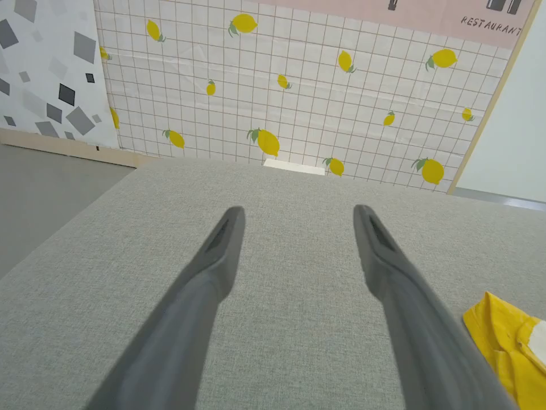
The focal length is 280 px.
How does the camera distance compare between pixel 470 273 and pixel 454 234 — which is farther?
pixel 454 234

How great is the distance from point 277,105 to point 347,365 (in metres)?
0.818

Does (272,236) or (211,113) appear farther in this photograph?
(211,113)

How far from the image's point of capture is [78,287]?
26.1cm

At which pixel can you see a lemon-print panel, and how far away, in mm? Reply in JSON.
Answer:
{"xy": [295, 85], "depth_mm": 852}

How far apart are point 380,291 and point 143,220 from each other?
0.323 meters

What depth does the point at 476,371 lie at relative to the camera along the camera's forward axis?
0.163 feet

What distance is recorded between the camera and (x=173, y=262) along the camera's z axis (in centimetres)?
28.6

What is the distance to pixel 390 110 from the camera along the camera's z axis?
848 millimetres

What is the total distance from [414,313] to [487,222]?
44.0 cm

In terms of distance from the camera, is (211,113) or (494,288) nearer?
(494,288)

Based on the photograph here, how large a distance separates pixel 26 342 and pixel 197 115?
2.793 ft

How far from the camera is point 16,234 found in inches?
32.15

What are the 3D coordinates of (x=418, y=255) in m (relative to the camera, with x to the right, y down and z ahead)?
(0.169, 0.059, 0.312)

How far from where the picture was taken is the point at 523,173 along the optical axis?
3.468ft

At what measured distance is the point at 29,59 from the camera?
927 millimetres

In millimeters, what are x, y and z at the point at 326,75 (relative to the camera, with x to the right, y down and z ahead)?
(164, -396, 822)

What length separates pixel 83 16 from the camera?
0.822 m
